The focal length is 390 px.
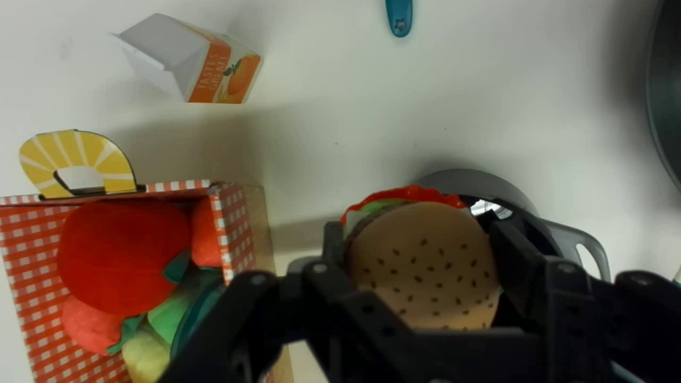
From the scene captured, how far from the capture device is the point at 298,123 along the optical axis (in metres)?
0.308

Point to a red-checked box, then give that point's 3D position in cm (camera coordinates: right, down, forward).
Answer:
(234,229), at (-6.7, 2.3, 24.3)

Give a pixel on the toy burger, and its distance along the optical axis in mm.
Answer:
(425, 260), 146 mm

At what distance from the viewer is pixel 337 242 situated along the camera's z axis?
0.467ft

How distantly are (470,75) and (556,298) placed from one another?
20.6 centimetres

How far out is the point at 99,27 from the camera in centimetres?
33.5

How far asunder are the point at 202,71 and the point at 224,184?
0.071m

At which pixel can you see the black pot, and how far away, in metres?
[479, 183], 0.242 metres

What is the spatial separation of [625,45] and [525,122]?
2.86 inches

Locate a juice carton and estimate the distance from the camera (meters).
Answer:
(224,75), 0.262 meters

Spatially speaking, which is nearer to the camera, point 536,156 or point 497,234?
point 497,234

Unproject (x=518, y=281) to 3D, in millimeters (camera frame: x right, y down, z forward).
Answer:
(62, 31, 138)

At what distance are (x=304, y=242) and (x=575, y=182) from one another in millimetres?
207

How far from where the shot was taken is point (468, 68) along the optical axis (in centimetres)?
27.1

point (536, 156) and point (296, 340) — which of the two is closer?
point (296, 340)

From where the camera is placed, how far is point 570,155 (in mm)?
267

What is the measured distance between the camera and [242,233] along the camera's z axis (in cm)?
25.5

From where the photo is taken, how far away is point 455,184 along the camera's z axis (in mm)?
241

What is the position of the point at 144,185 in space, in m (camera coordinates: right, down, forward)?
(-0.119, -0.004, 0.236)

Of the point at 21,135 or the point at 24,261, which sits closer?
the point at 24,261

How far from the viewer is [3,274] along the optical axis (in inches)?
16.56
